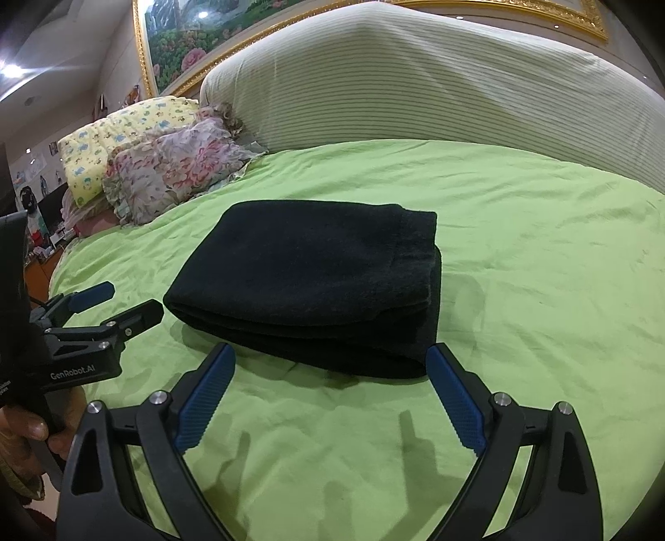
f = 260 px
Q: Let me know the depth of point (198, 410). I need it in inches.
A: 3.1 inches.
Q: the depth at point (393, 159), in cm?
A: 41.6 centimetres.
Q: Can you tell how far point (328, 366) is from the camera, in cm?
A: 17.0 centimetres.
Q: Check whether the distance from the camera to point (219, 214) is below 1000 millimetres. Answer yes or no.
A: Yes.
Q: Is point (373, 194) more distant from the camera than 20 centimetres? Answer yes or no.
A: Yes.
